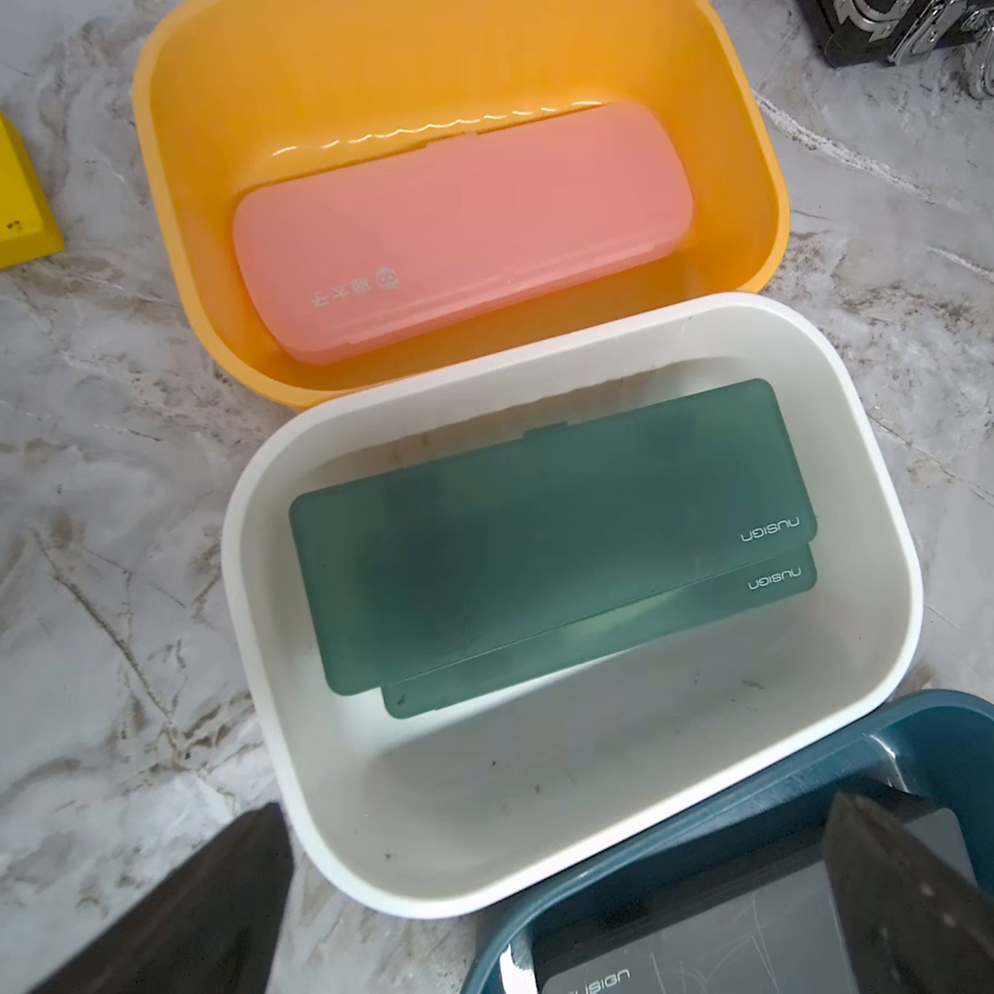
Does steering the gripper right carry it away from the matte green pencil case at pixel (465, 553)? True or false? True.
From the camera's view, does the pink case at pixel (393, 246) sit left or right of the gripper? Left.
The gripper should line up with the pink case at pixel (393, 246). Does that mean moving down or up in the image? Up.
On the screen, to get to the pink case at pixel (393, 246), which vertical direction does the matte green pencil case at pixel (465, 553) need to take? Up.
